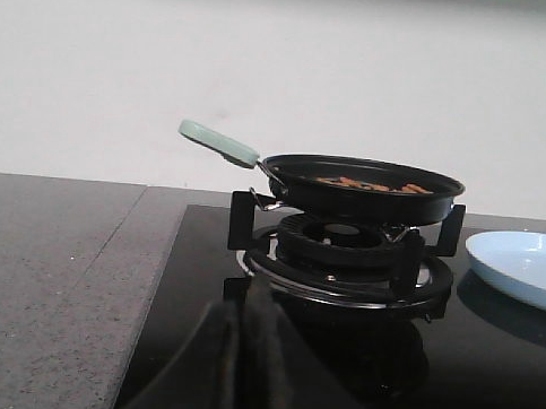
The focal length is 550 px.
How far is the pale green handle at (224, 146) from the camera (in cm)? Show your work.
Physical span ≈ 6.3 cm
Opposite edges: (180, 124), (257, 163)
Apparent span = √((257 - 180)² + (163 - 124)²) = 86 px
Depth = focal length · physical span / apparent span = 550 · 6.3 / 86 = 40.3 cm
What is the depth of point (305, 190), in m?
0.407
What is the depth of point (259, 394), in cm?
9.3
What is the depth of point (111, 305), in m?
0.386
